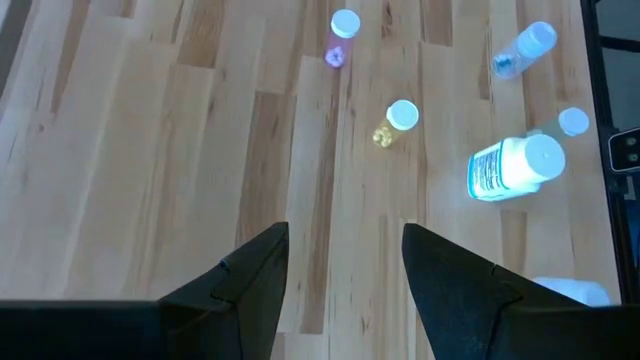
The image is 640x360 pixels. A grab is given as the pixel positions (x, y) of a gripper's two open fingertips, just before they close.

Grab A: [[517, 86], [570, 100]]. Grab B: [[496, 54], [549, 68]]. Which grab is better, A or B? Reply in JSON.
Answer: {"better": "B", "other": "misses"}

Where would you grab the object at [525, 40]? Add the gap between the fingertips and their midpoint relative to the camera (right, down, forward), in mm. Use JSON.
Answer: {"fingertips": [[503, 28], [545, 73]], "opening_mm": 66, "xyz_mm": [219, -143, 348]}

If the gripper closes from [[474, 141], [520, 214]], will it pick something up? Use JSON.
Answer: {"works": false, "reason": "slips"}

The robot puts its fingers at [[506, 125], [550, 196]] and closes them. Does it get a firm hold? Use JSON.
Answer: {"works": true}

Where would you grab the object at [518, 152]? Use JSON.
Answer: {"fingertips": [[500, 130], [533, 204]]}

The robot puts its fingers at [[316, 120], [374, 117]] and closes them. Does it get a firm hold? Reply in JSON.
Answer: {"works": false, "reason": "finger_hits_object"}

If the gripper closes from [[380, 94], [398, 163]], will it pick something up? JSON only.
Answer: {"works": true}

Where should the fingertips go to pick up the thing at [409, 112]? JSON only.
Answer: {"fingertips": [[373, 111], [410, 144]]}

